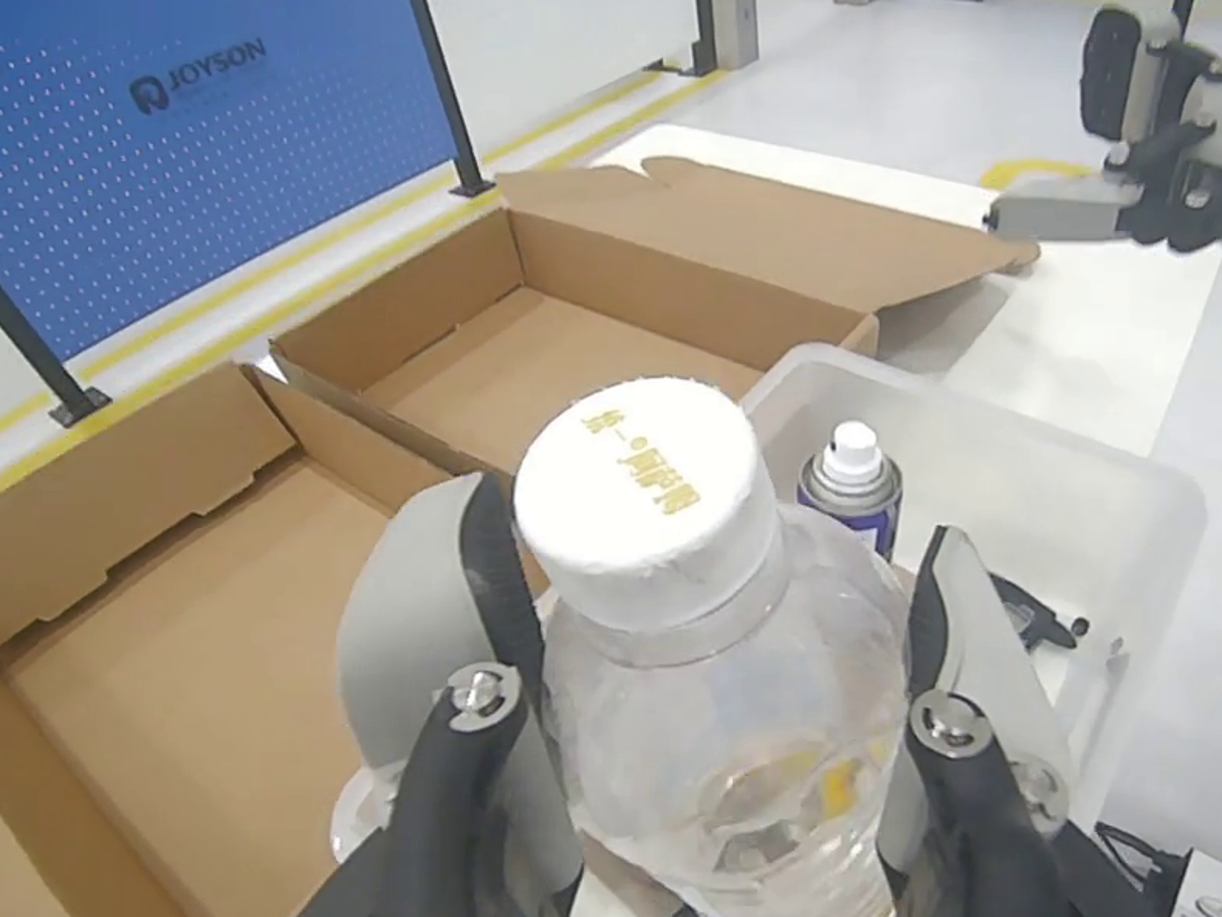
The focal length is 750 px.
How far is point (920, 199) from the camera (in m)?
0.68
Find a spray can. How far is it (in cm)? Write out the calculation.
Pixel: (852, 484)
Endpoints: (818, 453), (899, 508)
Apparent size = √((899 - 818)² + (508 - 453)²) = 98 px
Real size ≈ 4.0 cm
Depth = focal length × real size / apparent size = 750 × 4.0 / 98 = 30.6 cm
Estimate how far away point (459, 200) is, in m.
2.62
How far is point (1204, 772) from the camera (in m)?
1.03
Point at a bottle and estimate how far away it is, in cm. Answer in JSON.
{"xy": [722, 705], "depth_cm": 10.9}
